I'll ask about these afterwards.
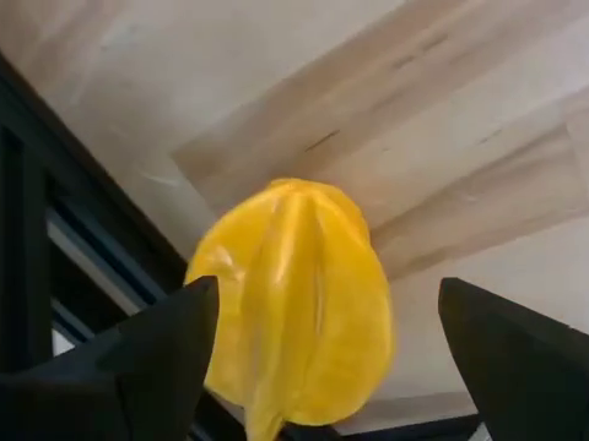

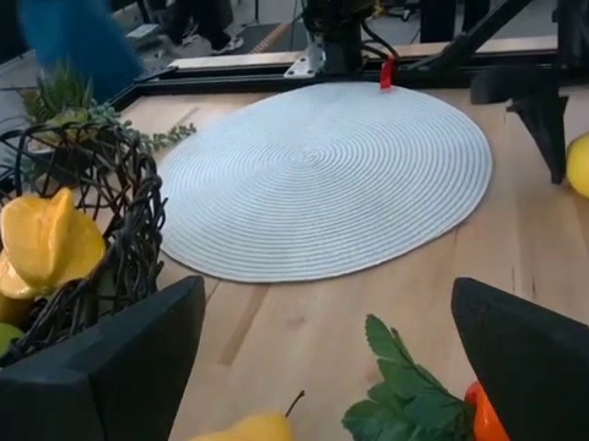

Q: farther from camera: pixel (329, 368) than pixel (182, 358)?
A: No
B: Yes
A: B
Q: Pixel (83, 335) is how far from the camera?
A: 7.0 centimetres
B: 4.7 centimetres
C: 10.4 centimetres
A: A
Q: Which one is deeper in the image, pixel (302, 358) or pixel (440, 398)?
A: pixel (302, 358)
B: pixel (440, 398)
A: A
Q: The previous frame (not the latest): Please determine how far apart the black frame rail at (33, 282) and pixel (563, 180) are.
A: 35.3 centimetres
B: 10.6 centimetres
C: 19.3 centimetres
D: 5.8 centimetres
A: C
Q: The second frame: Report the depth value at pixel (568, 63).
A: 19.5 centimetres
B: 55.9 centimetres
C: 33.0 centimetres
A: C
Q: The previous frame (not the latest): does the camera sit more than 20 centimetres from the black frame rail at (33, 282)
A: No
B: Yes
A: A
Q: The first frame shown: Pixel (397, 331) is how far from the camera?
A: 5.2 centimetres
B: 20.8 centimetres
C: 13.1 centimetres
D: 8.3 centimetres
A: B
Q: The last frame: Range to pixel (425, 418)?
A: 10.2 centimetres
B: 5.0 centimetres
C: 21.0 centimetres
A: C
